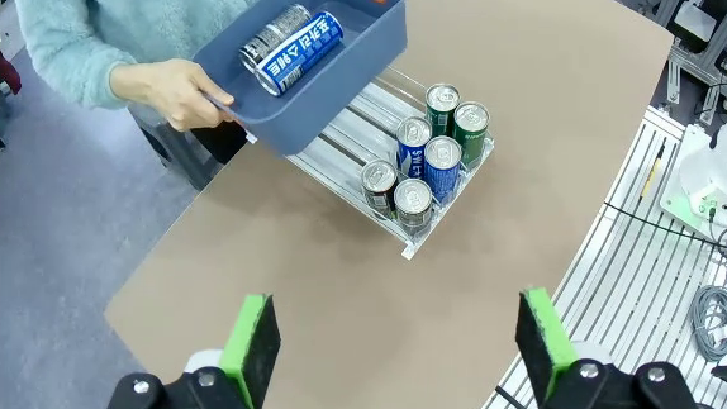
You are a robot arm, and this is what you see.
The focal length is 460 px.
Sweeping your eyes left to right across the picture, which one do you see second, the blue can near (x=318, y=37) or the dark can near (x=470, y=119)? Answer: the dark can
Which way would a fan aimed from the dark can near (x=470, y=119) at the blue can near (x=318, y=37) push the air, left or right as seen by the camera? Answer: left
